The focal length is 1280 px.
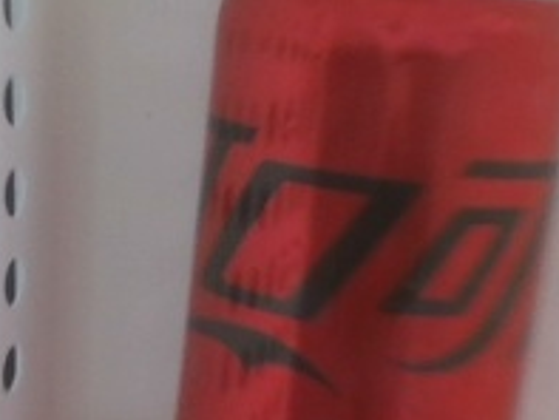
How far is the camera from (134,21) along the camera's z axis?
0.782 ft

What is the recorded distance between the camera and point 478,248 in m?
0.191

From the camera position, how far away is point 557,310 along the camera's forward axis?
23.5cm

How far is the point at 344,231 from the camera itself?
18.8 centimetres

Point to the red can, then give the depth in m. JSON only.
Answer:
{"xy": [375, 330], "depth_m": 0.191}

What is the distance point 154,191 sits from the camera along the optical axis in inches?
9.60

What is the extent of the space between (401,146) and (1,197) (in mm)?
71

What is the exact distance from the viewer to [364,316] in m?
0.190

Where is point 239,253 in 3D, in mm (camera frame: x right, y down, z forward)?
(-6, 7, 193)

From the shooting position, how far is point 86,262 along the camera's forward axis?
0.802 ft

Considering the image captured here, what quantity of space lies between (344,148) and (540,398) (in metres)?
0.079

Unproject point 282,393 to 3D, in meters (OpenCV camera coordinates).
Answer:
(0.000, 0.027, 0.193)

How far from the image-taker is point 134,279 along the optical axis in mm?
247

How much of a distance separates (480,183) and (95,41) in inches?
3.24
